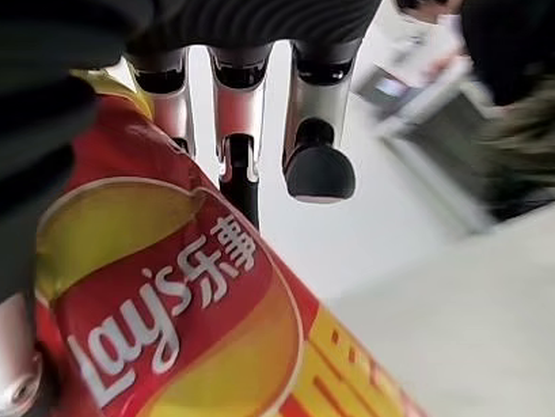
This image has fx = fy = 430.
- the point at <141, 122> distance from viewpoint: 102 mm
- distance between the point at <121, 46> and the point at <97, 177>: 32 mm
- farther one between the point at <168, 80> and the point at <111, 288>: The point at <168, 80>
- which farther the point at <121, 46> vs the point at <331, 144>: The point at <331, 144>
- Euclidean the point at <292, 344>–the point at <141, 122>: 62 mm
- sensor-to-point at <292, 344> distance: 83 mm
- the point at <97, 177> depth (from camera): 85 mm
